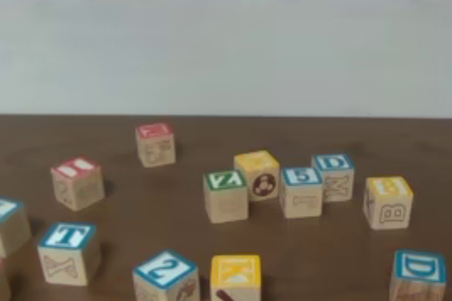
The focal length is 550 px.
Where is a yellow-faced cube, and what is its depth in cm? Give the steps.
Position in the image: (386, 200)
Edges: (388, 178), (388, 229)
Apparent span = 229 - 178 = 51 px
Physical span ~ 4.0 cm
Distance = focal length * physical span / apparent span = 550 * 4.0 / 51 = 43.1 cm
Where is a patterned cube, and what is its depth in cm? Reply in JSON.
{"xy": [165, 278], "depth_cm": 33.3}
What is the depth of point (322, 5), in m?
0.571
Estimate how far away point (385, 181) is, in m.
0.442
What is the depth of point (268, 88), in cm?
61.5
